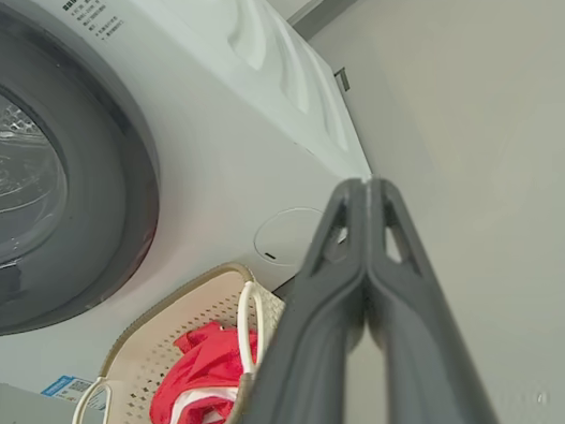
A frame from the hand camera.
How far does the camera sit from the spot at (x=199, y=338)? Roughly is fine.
Close to 0.69 metres.

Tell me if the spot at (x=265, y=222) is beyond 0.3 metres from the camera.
yes

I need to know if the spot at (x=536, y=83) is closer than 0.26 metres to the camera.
no

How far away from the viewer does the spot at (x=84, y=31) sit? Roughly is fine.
The camera is 0.44 metres from the spot at (x=84, y=31).

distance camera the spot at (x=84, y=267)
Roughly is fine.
I'd estimate 0.60 metres.

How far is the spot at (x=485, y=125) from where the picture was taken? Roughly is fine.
Roughly 0.64 metres from the viewpoint.

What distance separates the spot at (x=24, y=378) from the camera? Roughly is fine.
The camera is 0.77 metres from the spot at (x=24, y=378).

